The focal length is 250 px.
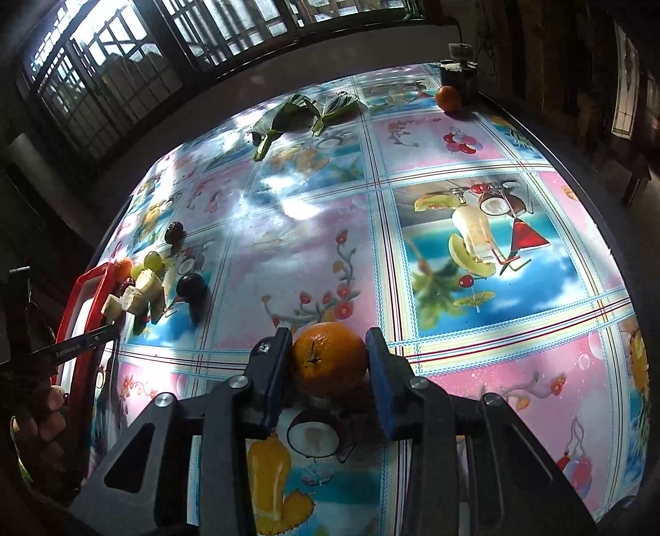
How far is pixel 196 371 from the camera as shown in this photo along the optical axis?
6.54 inches

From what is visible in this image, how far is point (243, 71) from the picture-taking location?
886 millimetres

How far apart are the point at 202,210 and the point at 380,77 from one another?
15.15 inches

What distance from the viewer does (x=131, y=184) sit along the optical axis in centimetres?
131.5

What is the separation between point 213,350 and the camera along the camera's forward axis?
0.172 metres

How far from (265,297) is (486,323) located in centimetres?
15.0

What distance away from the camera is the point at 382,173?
21.9 centimetres

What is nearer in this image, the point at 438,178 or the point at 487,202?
the point at 487,202

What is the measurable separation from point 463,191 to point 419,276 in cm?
8.9

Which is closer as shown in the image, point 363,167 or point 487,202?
point 487,202

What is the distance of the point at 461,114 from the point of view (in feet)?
0.804

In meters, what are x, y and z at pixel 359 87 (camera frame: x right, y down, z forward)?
(0.058, -0.326, 0.359)

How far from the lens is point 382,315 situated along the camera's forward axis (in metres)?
0.147

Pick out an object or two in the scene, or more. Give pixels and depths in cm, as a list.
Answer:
- orange (329, 358): 10.4 cm

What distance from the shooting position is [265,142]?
1.110ft

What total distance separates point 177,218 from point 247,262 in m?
0.193

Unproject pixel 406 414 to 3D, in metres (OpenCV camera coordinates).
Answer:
(0.025, 0.045, 0.068)

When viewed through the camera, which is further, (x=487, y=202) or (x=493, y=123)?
(x=493, y=123)
